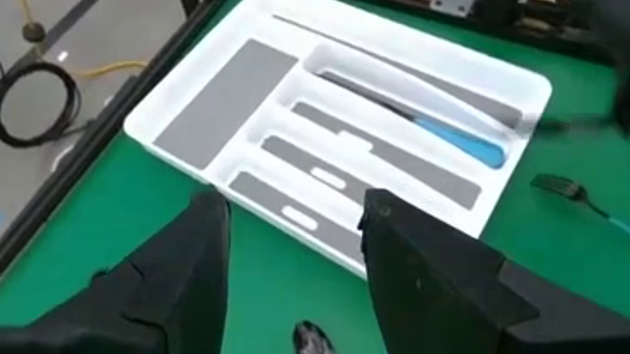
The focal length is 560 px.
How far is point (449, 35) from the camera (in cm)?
72.4
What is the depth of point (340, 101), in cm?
65.6
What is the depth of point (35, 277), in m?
0.588
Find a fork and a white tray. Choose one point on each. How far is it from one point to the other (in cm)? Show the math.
Fork: at (555, 185), depth ≈ 56.8 cm
White tray: at (270, 129), depth ≈ 65.3 cm
Difference in the image plane ≈ 29.7 cm
Depth difference = 65.3 - 56.8 = 8.5 cm
Straight-line distance = √(difference in the image plane² + depth difference²) = √(29.7² + 8.5²) = 30.9 cm
